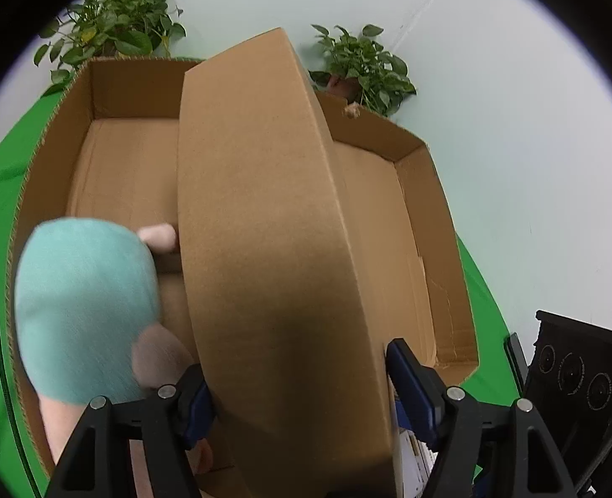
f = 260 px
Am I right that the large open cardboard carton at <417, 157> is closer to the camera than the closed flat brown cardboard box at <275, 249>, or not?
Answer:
no
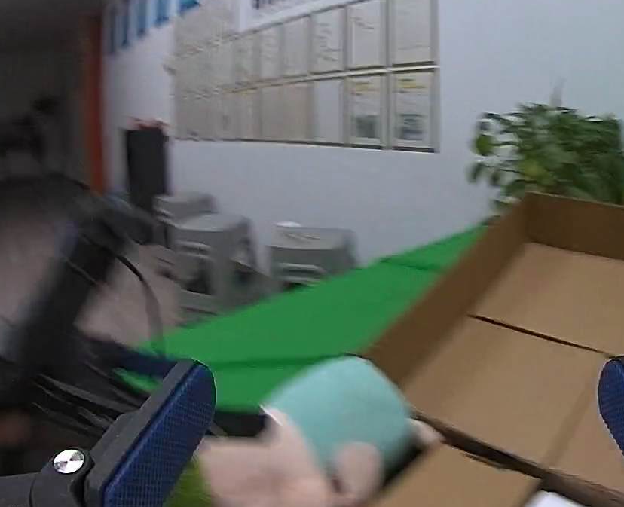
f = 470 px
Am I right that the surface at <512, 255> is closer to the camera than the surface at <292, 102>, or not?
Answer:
yes
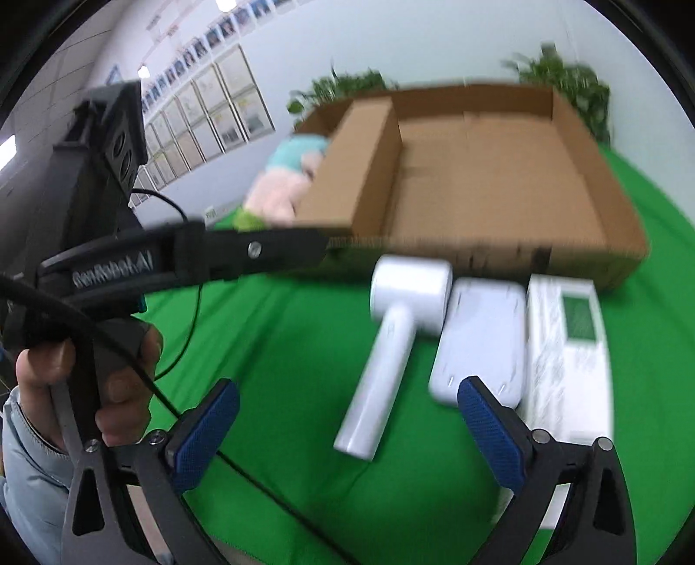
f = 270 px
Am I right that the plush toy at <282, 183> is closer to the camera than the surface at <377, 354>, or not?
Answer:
no
